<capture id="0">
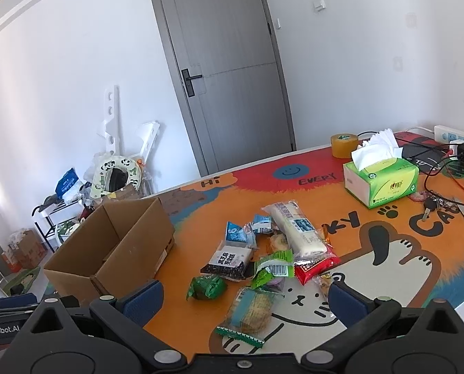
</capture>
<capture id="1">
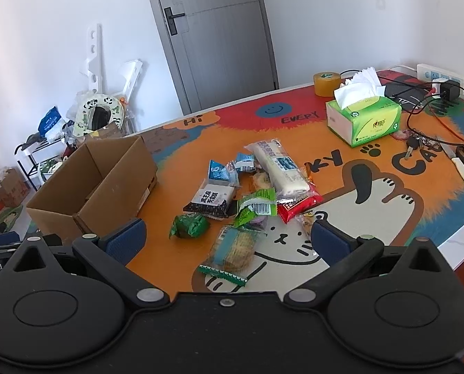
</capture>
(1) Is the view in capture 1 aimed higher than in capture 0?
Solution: No.
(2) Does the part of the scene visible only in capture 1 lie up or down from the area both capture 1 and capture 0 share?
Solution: Down.
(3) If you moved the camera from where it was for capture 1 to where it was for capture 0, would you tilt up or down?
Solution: Up.
